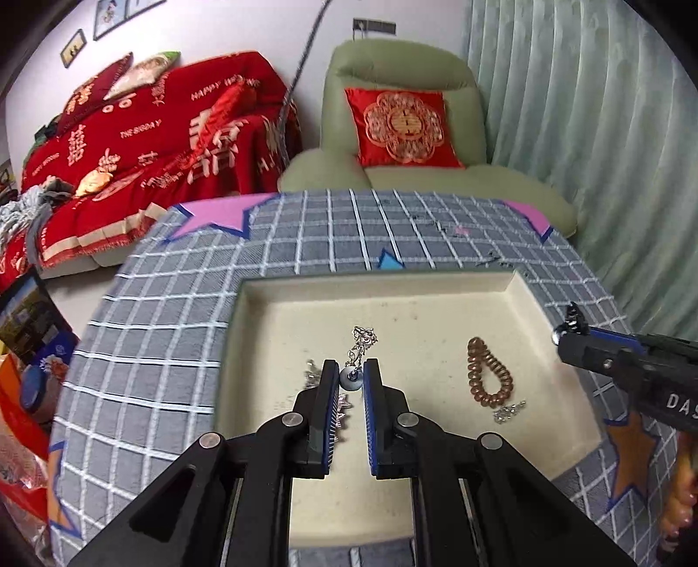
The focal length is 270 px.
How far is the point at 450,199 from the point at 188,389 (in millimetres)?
489

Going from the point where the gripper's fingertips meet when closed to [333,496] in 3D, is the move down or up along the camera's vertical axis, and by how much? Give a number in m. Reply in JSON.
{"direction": "down", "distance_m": 0.093}

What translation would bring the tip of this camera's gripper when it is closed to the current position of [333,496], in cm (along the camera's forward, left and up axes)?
(0.9, 1.2, -9.3)

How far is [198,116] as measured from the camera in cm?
98.0

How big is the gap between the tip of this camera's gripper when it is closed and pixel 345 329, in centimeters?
10.5

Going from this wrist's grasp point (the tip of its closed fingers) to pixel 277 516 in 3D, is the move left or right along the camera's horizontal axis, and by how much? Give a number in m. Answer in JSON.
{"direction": "left", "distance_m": 0.016}

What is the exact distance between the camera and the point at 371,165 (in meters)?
0.88

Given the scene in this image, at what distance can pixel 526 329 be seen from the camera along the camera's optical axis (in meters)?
0.24

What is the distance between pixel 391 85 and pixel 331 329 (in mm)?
1177

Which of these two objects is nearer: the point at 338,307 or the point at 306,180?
the point at 338,307

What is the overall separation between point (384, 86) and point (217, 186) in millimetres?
809

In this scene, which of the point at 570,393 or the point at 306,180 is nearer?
the point at 570,393

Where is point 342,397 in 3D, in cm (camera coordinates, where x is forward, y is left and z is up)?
(18.9, 0.7, -7.3)

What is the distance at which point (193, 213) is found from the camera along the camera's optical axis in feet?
1.28

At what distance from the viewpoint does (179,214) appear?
0.39 m

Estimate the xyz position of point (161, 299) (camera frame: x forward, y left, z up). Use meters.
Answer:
(0.252, 0.219, -0.001)

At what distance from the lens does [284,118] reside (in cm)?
66.4

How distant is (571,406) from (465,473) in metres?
0.20

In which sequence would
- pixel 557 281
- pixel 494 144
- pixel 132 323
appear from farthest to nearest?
pixel 494 144 → pixel 557 281 → pixel 132 323

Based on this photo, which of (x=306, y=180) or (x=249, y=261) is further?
(x=306, y=180)

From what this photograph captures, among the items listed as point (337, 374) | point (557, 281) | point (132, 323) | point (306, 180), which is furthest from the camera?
point (306, 180)

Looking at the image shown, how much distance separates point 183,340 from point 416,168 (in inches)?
35.69

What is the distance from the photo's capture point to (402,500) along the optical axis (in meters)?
0.14

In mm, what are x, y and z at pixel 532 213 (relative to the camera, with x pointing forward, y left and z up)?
(464, -385, 184)

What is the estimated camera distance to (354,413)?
0.18 metres

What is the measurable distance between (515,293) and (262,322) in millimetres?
268

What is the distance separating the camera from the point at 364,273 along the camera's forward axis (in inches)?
9.73
